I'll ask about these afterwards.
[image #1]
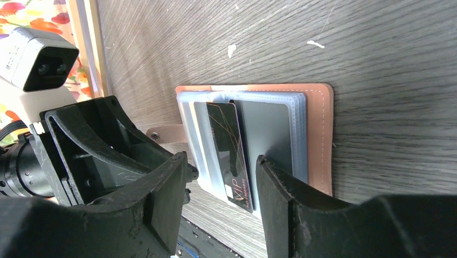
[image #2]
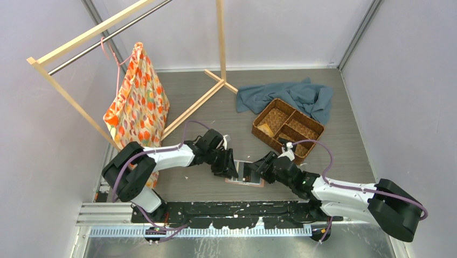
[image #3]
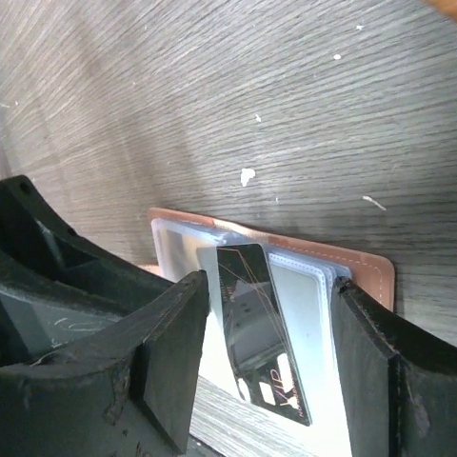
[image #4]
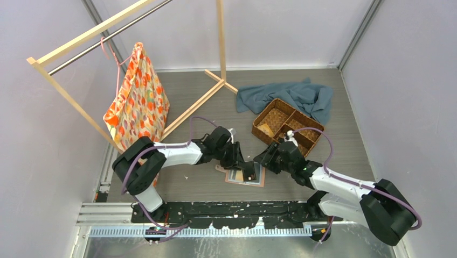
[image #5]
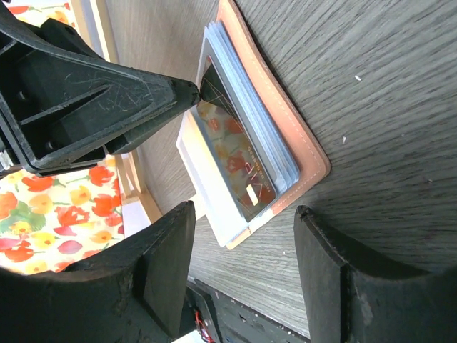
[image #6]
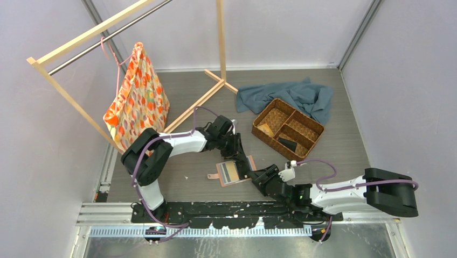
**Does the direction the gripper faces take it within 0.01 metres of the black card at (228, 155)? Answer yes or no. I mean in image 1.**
no

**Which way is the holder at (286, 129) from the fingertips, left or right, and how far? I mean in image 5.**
0.019 metres right

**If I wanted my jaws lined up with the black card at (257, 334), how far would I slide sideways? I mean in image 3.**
0.005 metres left

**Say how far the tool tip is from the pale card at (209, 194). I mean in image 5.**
roughly 0.082 metres

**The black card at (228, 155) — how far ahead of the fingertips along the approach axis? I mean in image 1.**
roughly 0.017 metres

